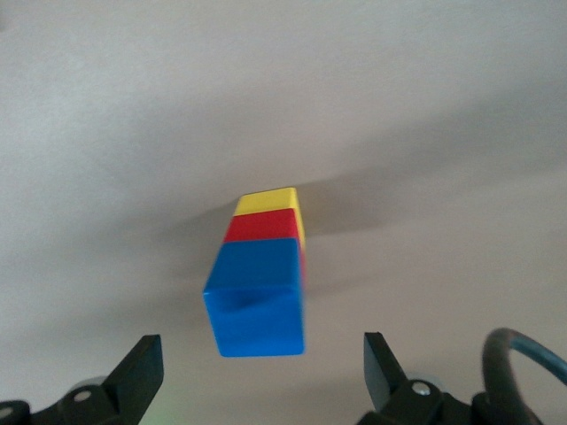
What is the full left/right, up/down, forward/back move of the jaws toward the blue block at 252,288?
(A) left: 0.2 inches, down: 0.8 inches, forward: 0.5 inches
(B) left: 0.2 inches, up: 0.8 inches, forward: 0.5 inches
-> (B) left: 0.2 inches, up: 0.8 inches, forward: 0.5 inches
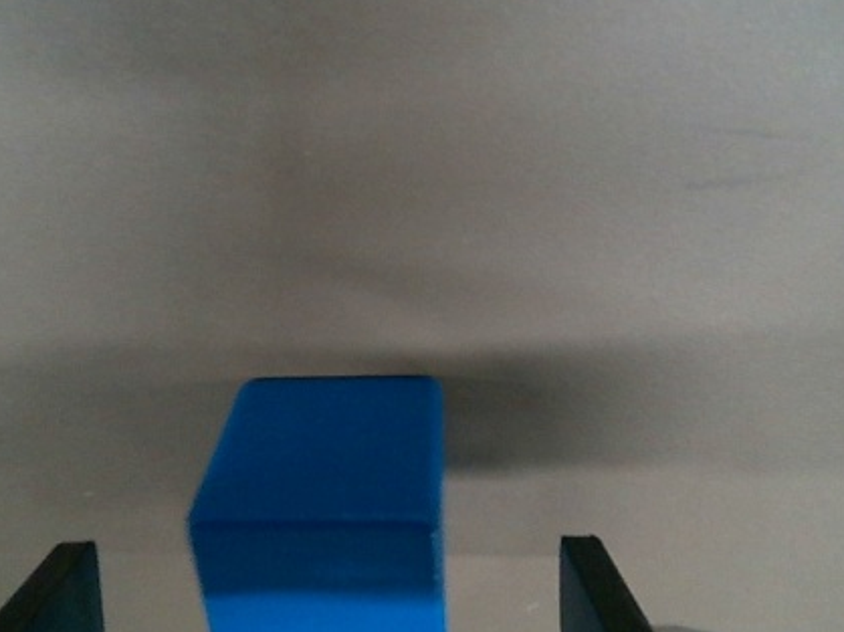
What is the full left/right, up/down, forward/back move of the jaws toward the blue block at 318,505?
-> left: 0.1 inches, up: 0.6 inches, back: 0.4 inches
